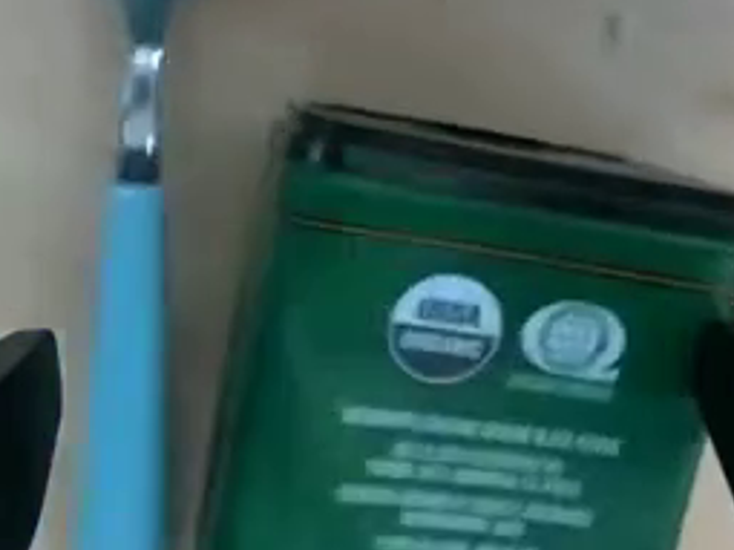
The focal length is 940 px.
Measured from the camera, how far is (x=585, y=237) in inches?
4.24

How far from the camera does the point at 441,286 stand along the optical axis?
108 millimetres

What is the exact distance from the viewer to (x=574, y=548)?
0.382 feet

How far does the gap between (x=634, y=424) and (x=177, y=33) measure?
81 mm

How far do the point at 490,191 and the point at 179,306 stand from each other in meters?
0.057

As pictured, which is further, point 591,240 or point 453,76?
point 453,76

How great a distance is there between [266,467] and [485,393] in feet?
0.089

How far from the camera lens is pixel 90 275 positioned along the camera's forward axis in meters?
0.141

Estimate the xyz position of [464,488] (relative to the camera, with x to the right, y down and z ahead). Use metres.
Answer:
(0.011, 0.025, 0.113)

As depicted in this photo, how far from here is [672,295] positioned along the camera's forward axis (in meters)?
0.110

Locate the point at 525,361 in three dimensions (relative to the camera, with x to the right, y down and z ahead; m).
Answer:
(0.018, 0.010, 0.110)

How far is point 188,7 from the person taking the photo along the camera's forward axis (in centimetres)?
13.2

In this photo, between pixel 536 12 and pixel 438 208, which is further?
pixel 536 12

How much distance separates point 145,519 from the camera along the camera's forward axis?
135 millimetres

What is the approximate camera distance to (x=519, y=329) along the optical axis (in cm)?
10.9

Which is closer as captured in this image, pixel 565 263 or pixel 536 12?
pixel 565 263

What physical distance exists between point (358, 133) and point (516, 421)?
38 mm

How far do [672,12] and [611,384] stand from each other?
0.055 metres

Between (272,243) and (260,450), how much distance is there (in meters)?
0.025

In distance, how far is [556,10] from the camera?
132 mm

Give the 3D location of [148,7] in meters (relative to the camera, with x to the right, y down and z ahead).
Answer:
(-0.030, -0.036, 0.124)
